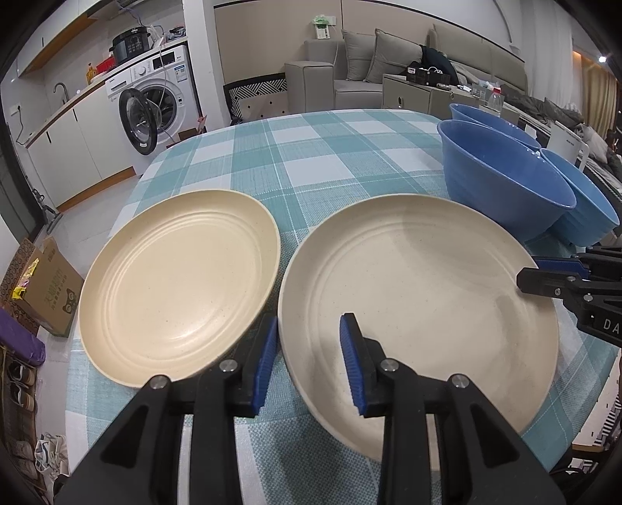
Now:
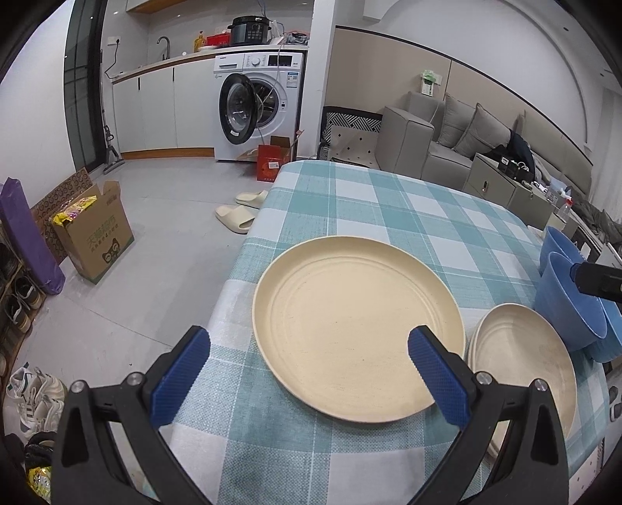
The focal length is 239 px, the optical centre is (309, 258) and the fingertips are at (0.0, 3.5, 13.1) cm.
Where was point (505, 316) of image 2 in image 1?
[385, 215]
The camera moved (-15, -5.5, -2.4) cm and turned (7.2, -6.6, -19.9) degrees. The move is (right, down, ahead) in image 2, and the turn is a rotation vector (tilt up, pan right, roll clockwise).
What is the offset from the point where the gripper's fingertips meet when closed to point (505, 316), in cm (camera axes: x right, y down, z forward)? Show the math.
Same point in image 1: (385, 215)
Lens distortion: too large to triangulate
Depth by eye ≈ 20.8 cm
Right of the camera ≈ 23.5 cm
Down from the camera ≈ 7.0 cm
Offset = (right, down, depth) - fingertips = (23.5, 7.0, 20.8) - (0.0, 3.5, 13.1) = (23.5, 3.5, 7.7) cm
Is that point where the fingertips would close? no
